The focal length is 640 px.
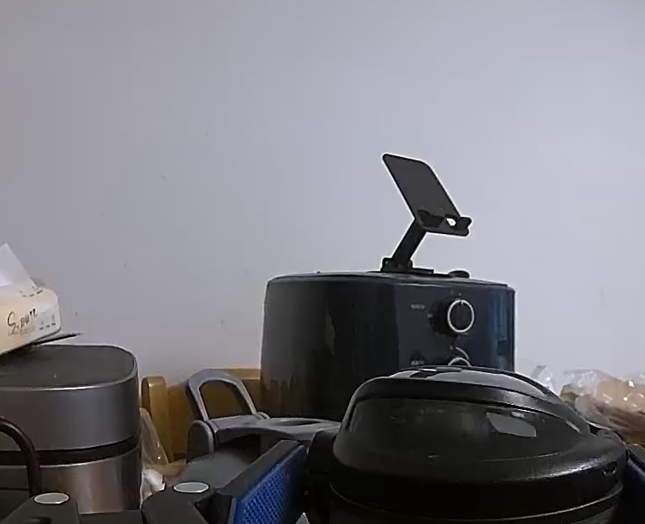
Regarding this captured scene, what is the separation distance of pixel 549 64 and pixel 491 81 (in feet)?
0.589

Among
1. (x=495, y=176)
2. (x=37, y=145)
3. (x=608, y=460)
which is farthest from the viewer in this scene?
(x=495, y=176)

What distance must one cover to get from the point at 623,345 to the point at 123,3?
4.110ft

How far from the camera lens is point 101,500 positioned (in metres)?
0.412

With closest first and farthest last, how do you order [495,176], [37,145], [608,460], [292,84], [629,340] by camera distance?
[608,460]
[37,145]
[292,84]
[495,176]
[629,340]

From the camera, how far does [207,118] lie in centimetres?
98.1

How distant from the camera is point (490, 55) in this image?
120.9 cm

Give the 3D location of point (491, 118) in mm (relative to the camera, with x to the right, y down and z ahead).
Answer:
(324, -286, 1207)

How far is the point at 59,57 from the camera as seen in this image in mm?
886

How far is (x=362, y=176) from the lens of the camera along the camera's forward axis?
3.571 ft

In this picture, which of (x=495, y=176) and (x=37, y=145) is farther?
(x=495, y=176)

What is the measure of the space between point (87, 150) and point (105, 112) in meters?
0.062

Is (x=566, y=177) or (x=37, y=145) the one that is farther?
(x=566, y=177)

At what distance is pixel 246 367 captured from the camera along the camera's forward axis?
38.91 inches

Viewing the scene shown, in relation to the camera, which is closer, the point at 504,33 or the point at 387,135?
the point at 387,135

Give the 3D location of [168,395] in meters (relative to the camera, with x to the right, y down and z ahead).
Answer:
(-0.224, 0.184, 0.880)

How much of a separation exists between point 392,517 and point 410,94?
3.601 feet

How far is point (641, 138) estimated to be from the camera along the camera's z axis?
1.394 m

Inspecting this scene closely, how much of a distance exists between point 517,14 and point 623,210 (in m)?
0.517

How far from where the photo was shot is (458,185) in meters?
1.169

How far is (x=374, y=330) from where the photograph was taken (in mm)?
598

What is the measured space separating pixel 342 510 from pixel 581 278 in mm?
1305

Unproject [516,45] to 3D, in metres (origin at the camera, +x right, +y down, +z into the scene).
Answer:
(0.387, -0.459, 1.241)
